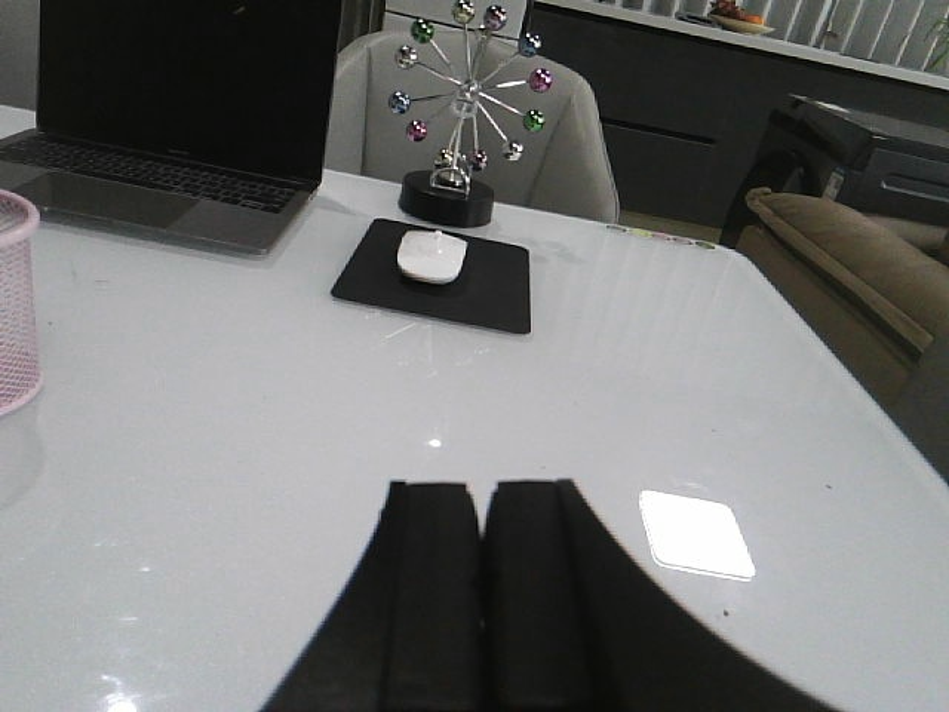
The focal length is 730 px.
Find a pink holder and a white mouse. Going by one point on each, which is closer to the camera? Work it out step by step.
Pink holder: pixel (24, 371), depth ≈ 39.0 cm
White mouse: pixel (430, 258), depth ≈ 63.3 cm
Compare the depths: 39.0 < 63.3
Closer to the camera: pink holder
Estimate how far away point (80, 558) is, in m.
0.31
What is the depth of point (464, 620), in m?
0.08
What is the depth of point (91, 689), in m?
0.26
